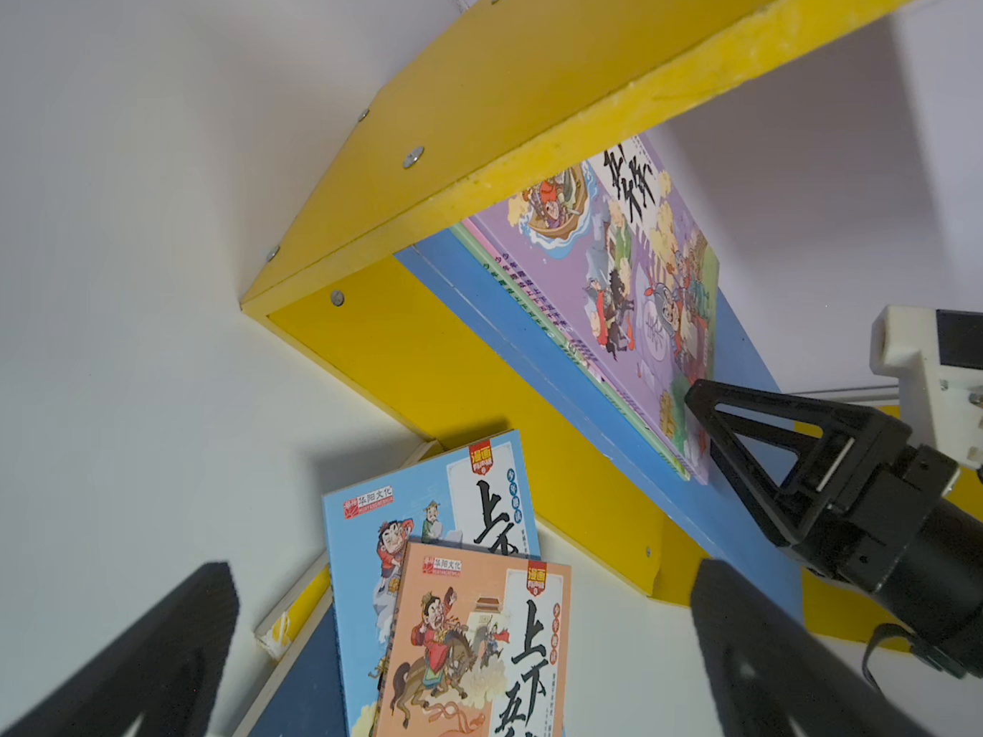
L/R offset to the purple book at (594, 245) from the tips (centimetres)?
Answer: Right: 6.9 centimetres.
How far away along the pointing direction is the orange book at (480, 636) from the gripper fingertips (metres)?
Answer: 0.132 metres.
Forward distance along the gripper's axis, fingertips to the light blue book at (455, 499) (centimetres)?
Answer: 17.8 centimetres.
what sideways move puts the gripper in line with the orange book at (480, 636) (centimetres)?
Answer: Right: 1.3 centimetres.
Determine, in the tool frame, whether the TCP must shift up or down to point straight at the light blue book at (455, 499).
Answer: Down.
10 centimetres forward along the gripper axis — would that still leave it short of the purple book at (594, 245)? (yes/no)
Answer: Yes.
